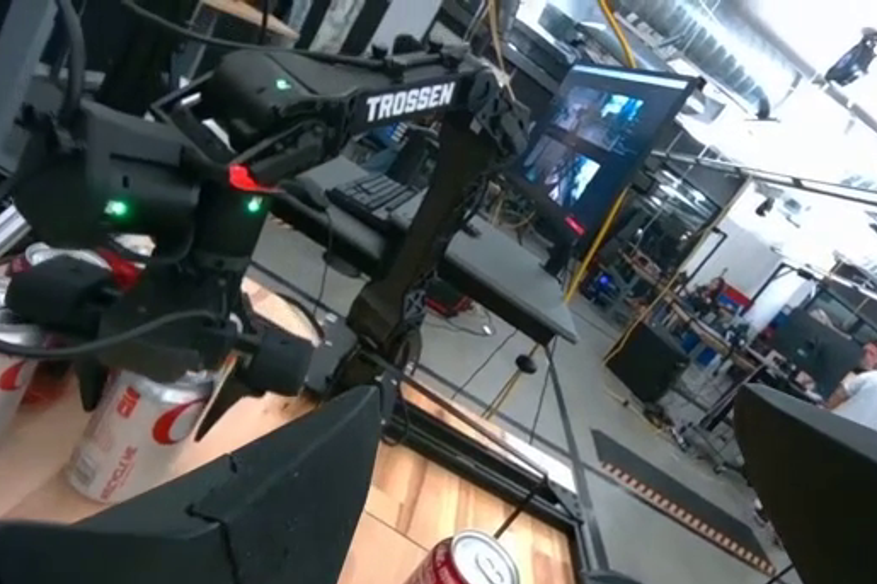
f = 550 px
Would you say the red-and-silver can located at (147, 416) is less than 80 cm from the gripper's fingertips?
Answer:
Yes
